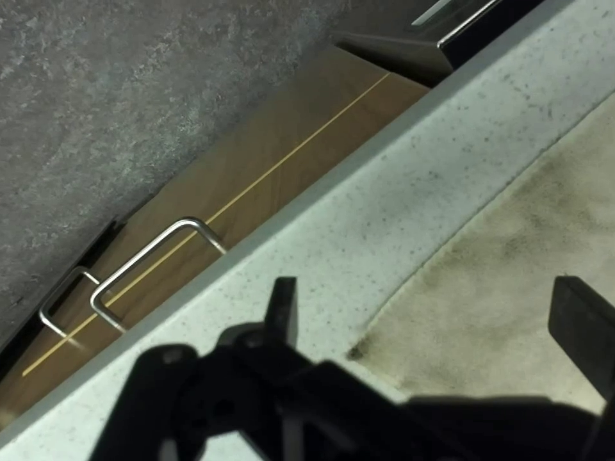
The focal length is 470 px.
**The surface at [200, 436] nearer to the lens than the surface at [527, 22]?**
yes

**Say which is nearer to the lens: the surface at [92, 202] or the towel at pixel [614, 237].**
the towel at pixel [614, 237]

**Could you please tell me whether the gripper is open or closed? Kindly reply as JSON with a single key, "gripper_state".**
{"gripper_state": "open"}

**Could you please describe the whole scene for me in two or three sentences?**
A black gripper is held above a pale speckled countertop, where a stained beige cloth is spread out. Beyond the counter's edge are brown wood-grain fronts with metal handles, and a mottled grey floor lies below. The whole view is tilted, so the counter edge runs diagonally across the picture.

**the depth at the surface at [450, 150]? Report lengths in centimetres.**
20.0 cm

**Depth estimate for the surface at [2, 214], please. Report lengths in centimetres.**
114.6 cm

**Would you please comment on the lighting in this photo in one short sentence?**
The lighting is rather dim, though the countertop is still clearly visible.

